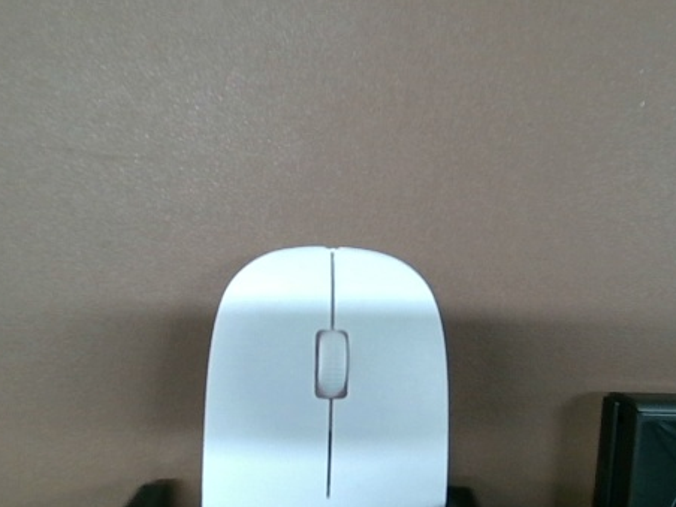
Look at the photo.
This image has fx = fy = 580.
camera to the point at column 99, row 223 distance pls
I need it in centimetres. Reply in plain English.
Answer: Depth: 14.7 centimeters.
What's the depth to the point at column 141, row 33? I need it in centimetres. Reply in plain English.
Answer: That's 14.7 centimeters.
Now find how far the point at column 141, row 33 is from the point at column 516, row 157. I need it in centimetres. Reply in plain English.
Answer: Roughly 10.1 centimeters in a straight line.
